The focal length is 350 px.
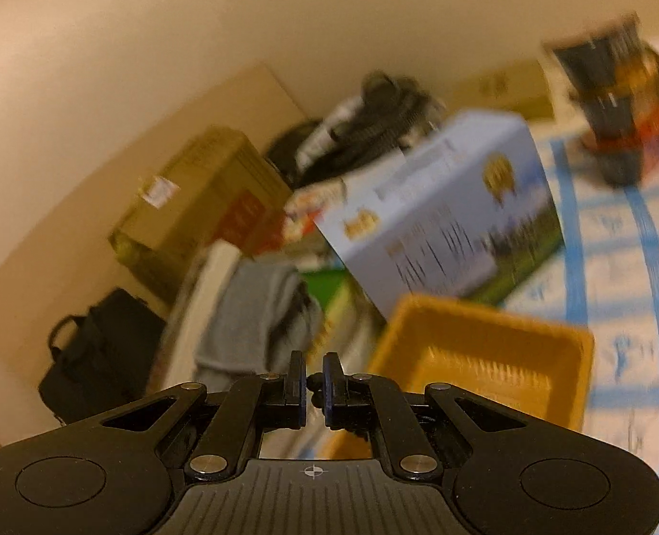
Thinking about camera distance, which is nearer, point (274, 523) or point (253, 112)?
point (274, 523)

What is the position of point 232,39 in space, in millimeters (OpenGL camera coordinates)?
(-389, 944, -1221)

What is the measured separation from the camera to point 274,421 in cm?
8.9

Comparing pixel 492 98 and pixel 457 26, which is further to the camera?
pixel 457 26

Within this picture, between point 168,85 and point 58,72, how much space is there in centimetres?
38.4

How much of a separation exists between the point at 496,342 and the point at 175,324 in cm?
39.0

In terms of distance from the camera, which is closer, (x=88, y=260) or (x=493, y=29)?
(x=88, y=260)

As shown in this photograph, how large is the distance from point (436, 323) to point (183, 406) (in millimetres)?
339

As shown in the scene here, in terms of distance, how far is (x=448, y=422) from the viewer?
2.82 inches

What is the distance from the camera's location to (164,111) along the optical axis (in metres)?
0.965

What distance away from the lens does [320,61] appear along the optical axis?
3.863ft

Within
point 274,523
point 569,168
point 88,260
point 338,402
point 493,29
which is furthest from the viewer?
point 493,29

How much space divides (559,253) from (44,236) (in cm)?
103.9

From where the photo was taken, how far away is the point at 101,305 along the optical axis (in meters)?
0.720

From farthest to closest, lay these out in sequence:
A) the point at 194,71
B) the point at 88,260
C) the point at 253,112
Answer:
the point at 253,112
the point at 194,71
the point at 88,260

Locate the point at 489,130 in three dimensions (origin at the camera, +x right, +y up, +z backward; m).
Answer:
(0.192, 0.164, -0.375)

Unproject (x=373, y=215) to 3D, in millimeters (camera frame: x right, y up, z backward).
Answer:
(47, 56, -384)

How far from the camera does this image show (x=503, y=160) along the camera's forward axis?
35.7 cm

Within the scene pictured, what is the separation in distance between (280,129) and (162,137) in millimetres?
490

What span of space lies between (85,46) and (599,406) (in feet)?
4.610

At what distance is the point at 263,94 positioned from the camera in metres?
1.243

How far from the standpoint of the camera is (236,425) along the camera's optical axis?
69 millimetres

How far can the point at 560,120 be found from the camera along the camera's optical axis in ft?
2.105
